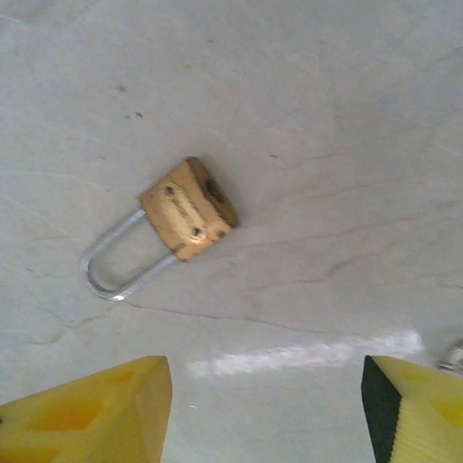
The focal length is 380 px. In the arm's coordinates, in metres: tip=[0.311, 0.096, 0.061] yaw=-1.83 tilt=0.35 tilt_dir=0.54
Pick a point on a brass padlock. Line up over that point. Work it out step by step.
Brass padlock: at (186, 207)
Going straight down, the gripper lands at: (300, 297)
Gap right in the image ≈ -0.037 m
Gap up in the image ≈ 0.036 m
Image right, in the arm's axes = (cos(yaw), sin(yaw)) = (cos(-1.83), sin(-1.83)) = (-0.256, -0.967)
Image up, in the arm's axes = (-sin(yaw), cos(yaw)) = (0.967, -0.256)
Move = gap right × image right + gap up × image up = -0.037 × (-0.256, -0.967) + 0.036 × (0.967, -0.256) = (0.044, 0.027) m
Goal = tip + move = (0.311, 0.096) + (0.044, 0.027) = (0.355, 0.123) m
Length of the move = √(0.044² + 0.027²) = 0.052 m
Lined up already (within 0.02 m)? 0.052 ≥ 0.02, so no
